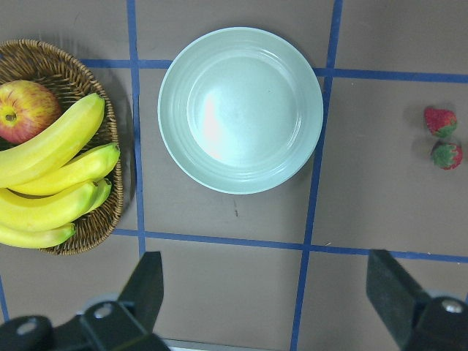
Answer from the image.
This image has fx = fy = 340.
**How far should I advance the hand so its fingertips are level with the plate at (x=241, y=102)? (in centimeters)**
28.1 cm

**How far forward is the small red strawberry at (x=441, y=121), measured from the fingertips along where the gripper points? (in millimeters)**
250 mm

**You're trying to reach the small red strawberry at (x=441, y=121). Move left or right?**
Right

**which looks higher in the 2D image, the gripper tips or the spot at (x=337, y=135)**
The spot at (x=337, y=135)

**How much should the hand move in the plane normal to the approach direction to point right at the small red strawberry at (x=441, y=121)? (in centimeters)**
Right by 21.2 cm; up by 5.1 cm

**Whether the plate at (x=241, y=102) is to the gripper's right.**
No

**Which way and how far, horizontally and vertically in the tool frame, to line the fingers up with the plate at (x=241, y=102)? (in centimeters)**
Left by 1.6 cm; up by 7.1 cm

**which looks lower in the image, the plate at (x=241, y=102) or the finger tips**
The finger tips

